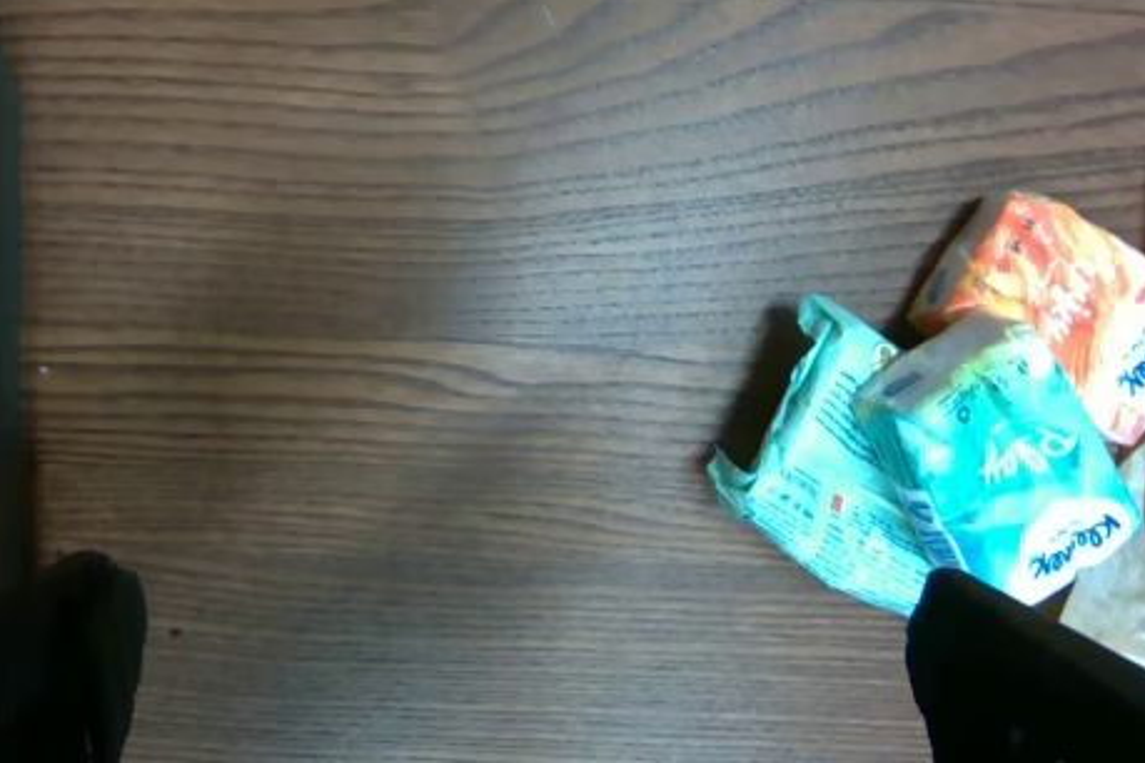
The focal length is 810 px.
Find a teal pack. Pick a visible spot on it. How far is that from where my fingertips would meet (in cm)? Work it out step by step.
Where the fingertips would meet: pixel (512, 603), depth ≈ 9.5 cm
Teal pack: pixel (969, 410), depth ≈ 21.9 cm
Forward = object depth - fingertip depth = 21.9 - 9.5 = 12.4 cm
Right of the fingertips ≈ 12.3 cm
Down from the fingertips ≈ -0.8 cm
Total distance = √(forward² + right² + down²) = √(12.4² + 12.3² + (-0.8)²) = 17.5 cm
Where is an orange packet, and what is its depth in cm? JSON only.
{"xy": [1033, 265], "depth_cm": 25.2}
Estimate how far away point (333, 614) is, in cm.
26.6
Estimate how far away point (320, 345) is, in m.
0.266
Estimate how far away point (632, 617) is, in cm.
27.1
